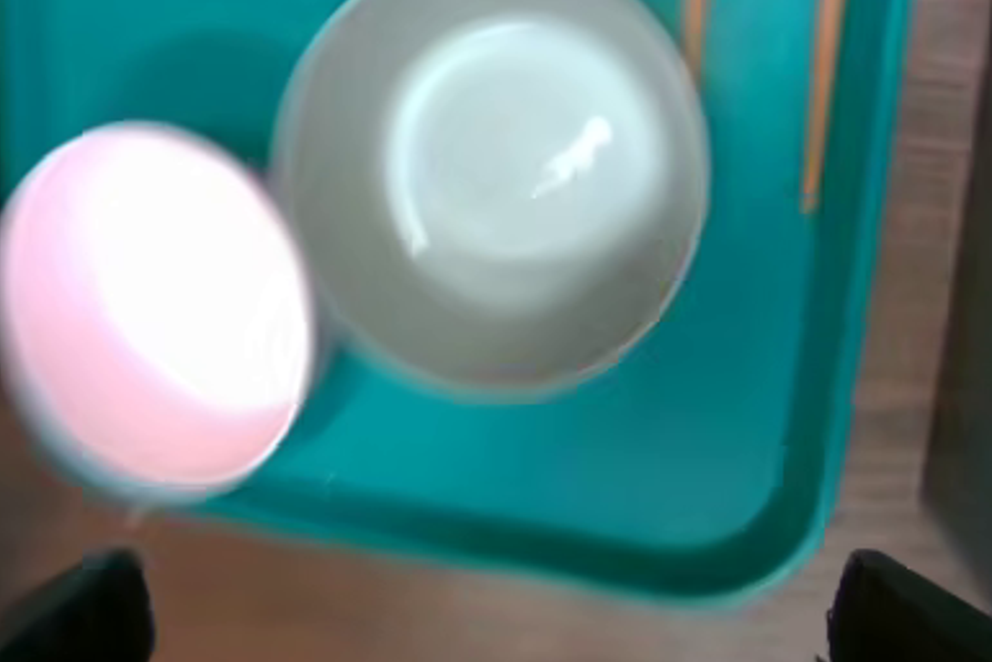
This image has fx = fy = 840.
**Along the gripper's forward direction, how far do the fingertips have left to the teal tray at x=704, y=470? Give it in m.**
Approximately 0.151 m

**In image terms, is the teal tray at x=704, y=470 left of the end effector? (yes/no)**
No

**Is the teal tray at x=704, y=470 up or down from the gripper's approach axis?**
Down

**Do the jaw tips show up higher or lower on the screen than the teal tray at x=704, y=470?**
Lower

